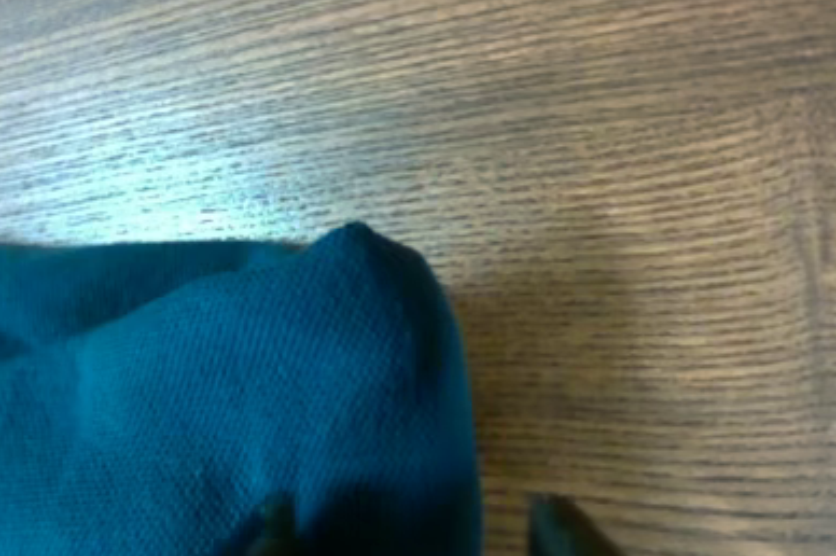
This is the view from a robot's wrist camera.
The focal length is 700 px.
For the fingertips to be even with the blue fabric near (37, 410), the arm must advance 1.5 in.
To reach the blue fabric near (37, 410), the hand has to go left.
